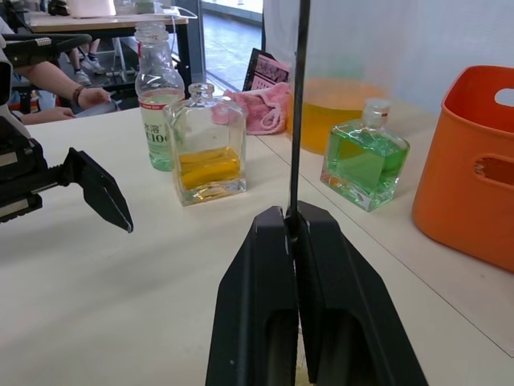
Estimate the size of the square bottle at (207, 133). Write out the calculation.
Real span ≈ 14.4 cm
Opposite edges: (200, 83), (216, 197)
Span in the image = √((216 − 200)² + (197 − 83)²) = 115 px
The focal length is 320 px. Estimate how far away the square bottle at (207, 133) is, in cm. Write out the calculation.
Distance = focal length × real span / span in the image = 320 × 14.4 / 115 = 40.1 cm
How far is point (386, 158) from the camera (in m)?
0.38
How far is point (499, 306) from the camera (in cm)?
28.8
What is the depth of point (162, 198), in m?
0.42
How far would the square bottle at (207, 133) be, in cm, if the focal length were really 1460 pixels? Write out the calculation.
Distance = focal length × real span / span in the image = 1460 × 14.4 / 115 = 182.8 cm
